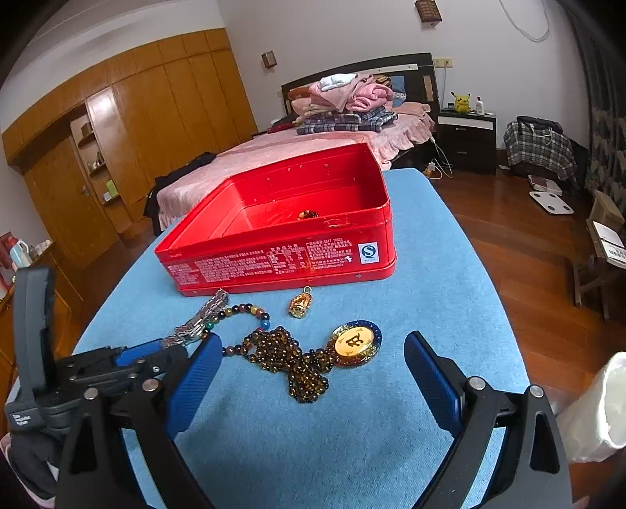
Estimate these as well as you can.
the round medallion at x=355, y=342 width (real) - 3.4 centimetres.
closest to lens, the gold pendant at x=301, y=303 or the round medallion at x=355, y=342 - The round medallion.
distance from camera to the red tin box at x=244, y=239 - 19.1 centimetres.
